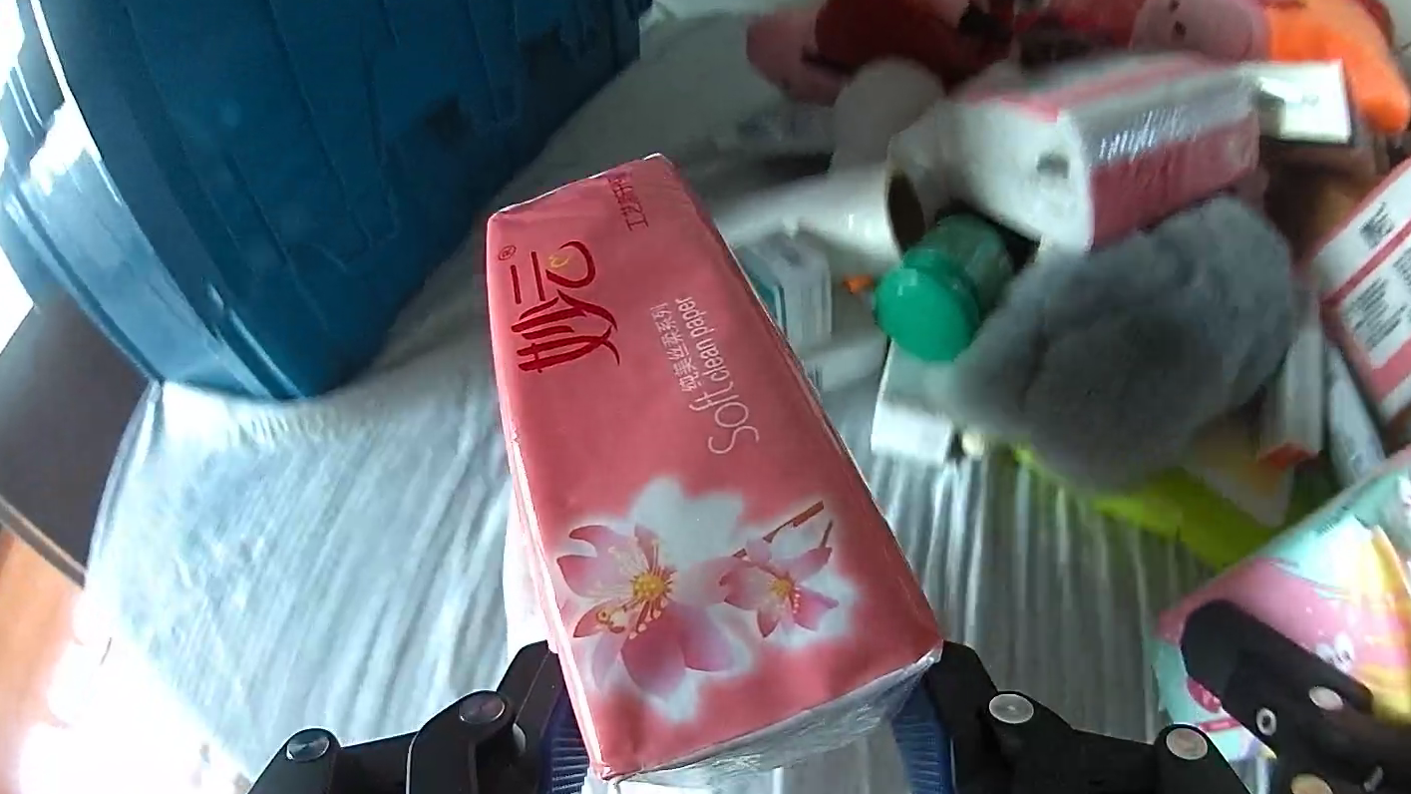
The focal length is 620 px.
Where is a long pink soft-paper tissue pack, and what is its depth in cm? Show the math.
Pixel: (681, 447)
Endpoints: (521, 525), (829, 422)
Span in the image = √((829 - 521)² + (525 - 422)²) = 325 px
Physical span ≈ 4.6 cm
Distance = focal length · physical span / span in the image = 620 · 4.6 / 325 = 8.8 cm
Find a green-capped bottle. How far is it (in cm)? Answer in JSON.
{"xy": [930, 297], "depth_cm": 20.2}
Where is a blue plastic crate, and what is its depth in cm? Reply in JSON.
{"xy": [312, 78], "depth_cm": 17.6}
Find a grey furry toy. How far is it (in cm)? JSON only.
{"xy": [1140, 347], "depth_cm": 16.4}
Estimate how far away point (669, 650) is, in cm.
7.3
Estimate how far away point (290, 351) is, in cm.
24.3
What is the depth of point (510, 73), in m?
0.302
